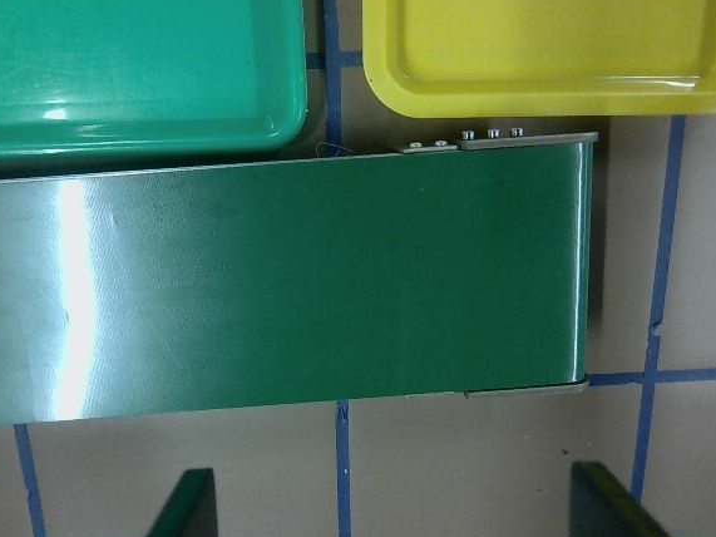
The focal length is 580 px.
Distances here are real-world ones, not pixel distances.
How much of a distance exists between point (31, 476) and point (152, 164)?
264 mm

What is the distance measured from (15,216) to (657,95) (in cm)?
39.4

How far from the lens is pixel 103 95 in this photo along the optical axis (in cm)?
37.8

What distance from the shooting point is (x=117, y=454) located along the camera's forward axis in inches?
17.49

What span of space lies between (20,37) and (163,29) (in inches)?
3.59

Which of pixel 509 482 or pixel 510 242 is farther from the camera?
pixel 509 482

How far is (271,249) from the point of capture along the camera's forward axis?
1.124ft

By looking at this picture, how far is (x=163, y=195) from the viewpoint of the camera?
0.332 m

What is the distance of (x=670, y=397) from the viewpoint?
458 millimetres

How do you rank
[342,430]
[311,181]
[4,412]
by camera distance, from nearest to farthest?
[311,181] → [4,412] → [342,430]

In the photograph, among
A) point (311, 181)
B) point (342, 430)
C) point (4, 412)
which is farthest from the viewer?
point (342, 430)

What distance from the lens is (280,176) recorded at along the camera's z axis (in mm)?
333

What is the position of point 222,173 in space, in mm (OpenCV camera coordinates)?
(-77, -54, 331)

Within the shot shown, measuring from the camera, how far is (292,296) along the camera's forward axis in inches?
13.78

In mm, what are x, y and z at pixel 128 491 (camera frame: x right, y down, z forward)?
(-180, 174, 453)

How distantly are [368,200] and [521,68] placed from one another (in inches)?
5.76

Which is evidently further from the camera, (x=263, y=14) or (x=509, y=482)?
(x=509, y=482)

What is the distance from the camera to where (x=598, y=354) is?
0.446 meters

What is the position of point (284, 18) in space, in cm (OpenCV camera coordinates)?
(-4.5, -15.2, 35.4)

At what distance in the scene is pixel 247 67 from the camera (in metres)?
0.379

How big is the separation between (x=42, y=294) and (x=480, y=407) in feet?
1.036

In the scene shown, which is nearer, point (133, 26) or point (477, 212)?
point (477, 212)

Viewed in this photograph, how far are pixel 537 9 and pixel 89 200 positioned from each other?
30.2cm
